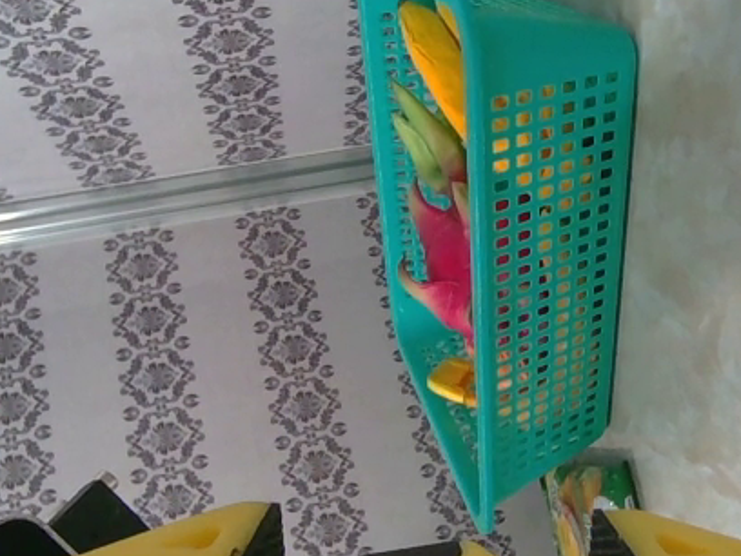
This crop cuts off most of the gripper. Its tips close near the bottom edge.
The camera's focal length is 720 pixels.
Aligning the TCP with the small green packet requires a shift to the right.
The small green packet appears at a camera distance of 0.494 metres.
